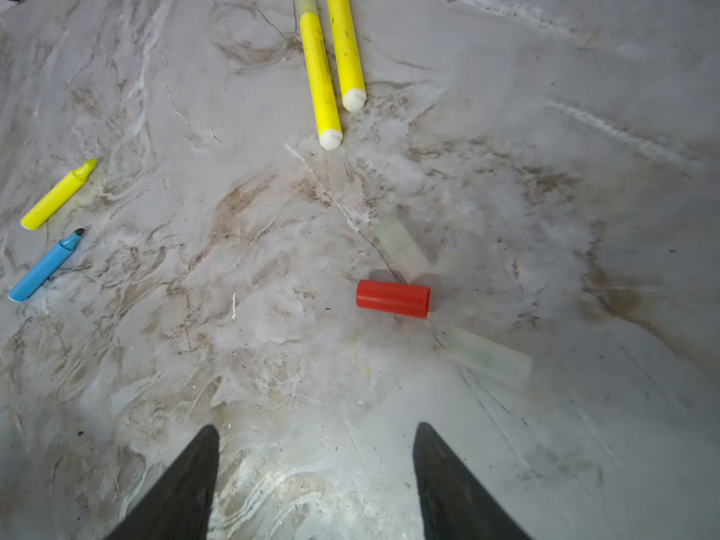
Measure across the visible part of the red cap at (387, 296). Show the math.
Real size ~ 3.9 cm
Opposite edges: (356, 292), (429, 303)
Apparent size = sqrt((429 - 356)**2 + (303 - 292)**2) = 74 px
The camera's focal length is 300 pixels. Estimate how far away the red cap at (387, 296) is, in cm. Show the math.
Distance from the camera = focal length * real size / apparent size = 300 * 3.9 / 74 = 15.8 cm
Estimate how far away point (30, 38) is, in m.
0.433
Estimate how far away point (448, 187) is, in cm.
17.3
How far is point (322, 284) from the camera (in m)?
0.196
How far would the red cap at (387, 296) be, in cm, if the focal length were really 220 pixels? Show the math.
Distance from the camera = focal length * real size / apparent size = 220 * 3.9 / 74 = 11.6 cm
